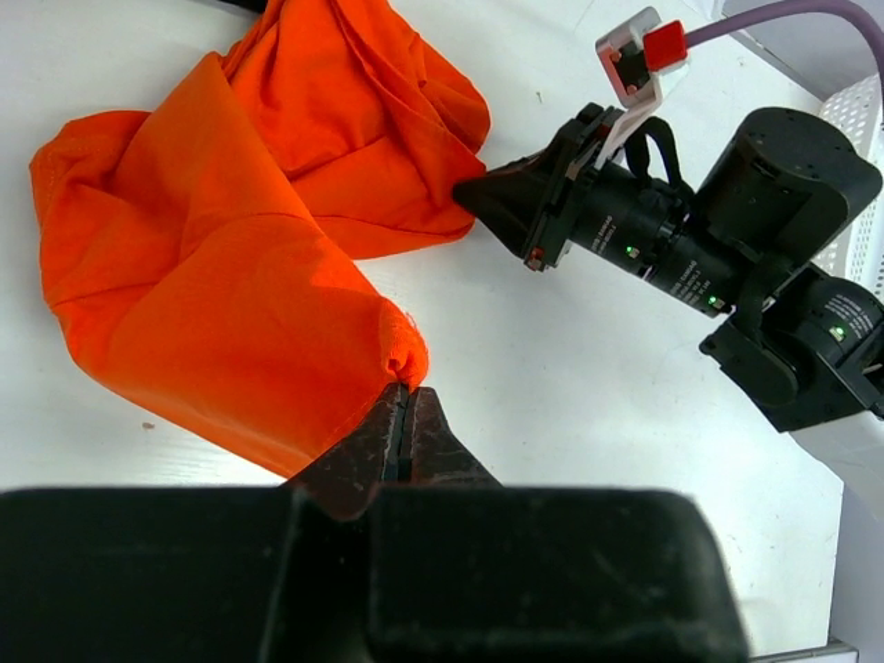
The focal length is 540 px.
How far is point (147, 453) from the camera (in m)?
0.34
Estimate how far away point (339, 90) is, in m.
0.35
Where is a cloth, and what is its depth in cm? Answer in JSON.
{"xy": [207, 221], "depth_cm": 27.9}
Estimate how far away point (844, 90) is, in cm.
65.1
